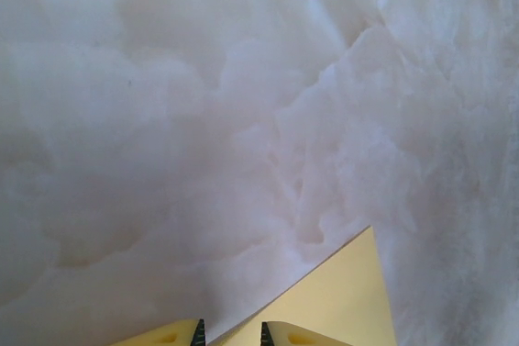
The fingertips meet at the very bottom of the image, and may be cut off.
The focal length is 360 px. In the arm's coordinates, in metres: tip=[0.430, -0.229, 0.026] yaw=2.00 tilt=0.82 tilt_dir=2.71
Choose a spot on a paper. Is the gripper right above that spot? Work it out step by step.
Paper: pixel (339, 295)
Going straight down, the gripper lands at: (213, 329)
Gap right in the image ≈ 0.059 m
Gap up in the image ≈ 0.003 m
Image right, in the arm's axes = (cos(yaw), sin(yaw)) = (cos(2.00), sin(2.00)) = (-0.416, 0.909)
Image up, in the arm's axes = (-sin(yaw), cos(yaw)) = (-0.909, -0.416)
Move = gap right × image right + gap up × image up = 0.059 × (-0.416, 0.909) + 0.003 × (-0.909, -0.416) = (-0.027, 0.052) m
Target = tip + move = (0.430, -0.229) + (-0.027, 0.052) = (0.403, -0.177) m
Distance to move = √((-0.027)² + 0.052²) = 0.059 m
Lined up (within 0.02 m)? 0.059 ≥ 0.02, so no
